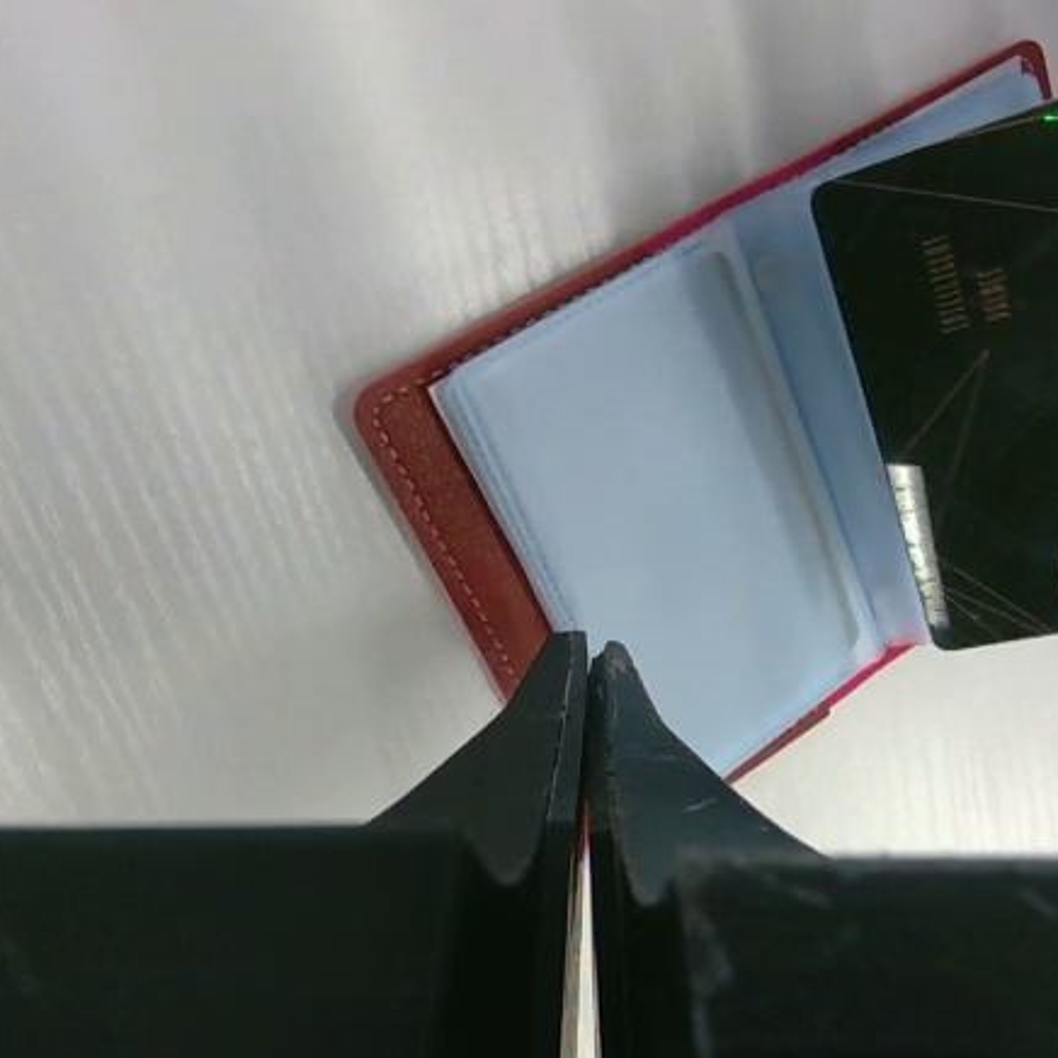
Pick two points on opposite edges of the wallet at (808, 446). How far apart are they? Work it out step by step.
Real size ~ 9.7 cm
Endpoints: (687, 218), (914, 644)
Size in the image = sqrt((914 - 687)**2 + (644 - 218)**2) = 483 px
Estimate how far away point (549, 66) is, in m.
0.157
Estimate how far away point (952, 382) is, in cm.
14.7
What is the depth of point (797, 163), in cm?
17.5
